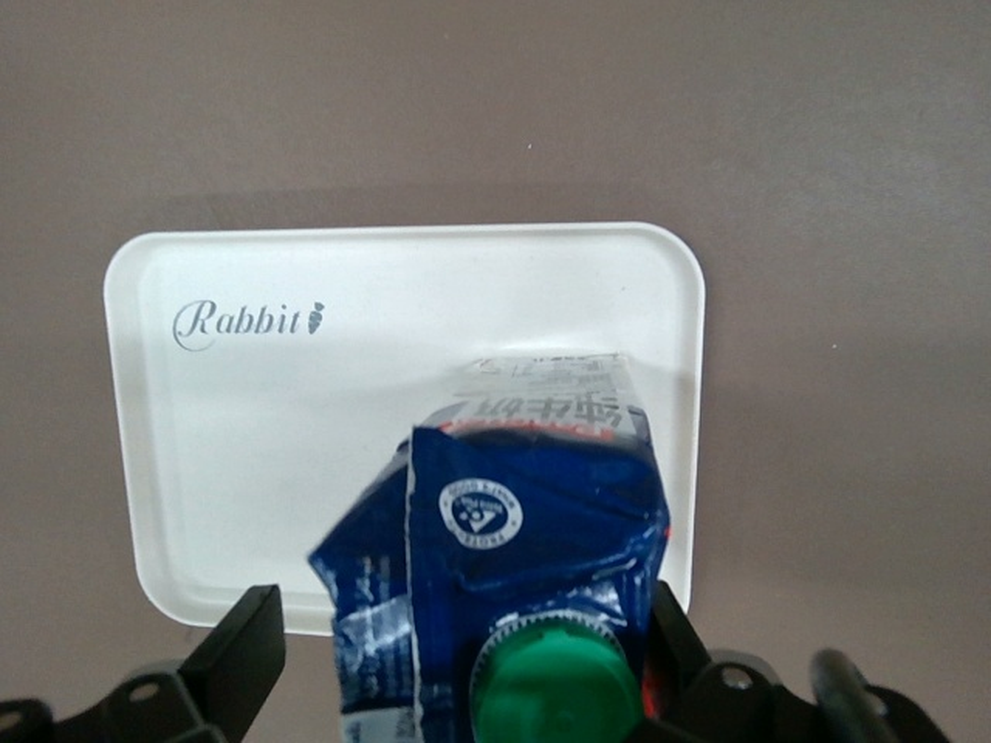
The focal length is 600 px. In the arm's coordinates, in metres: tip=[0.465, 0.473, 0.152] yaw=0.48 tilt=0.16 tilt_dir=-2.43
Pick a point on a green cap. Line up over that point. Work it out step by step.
Green cap: pixel (548, 684)
Where the gripper would land: (459, 592)
Error right in the picture ≈ 0.027 m
Error up in the picture ≈ 0.012 m (measured in the arm's xy plane; from this camera angle, the point appears below the landing spot)
Picture right, in the arm's axes = (cos(yaw), sin(yaw)) = (cos(0.48), sin(0.48)) = (0.887, 0.462)
Picture up, in the arm's axes = (-sin(yaw), cos(yaw)) = (-0.462, 0.887)
Move = error right * picture right + error up * picture up = 0.027 * (0.887, 0.462) + 0.012 * (-0.462, 0.887) = (0.018, 0.023) m
Target = tip + move = (0.465, 0.473) + (0.018, 0.023) = (0.483, 0.496) m
Distance to move = sqrt(0.018^2 + 0.023^2) = 0.029 m
Lined up to begin with (within 0.02 m)? 0.029 >= 0.02, so no
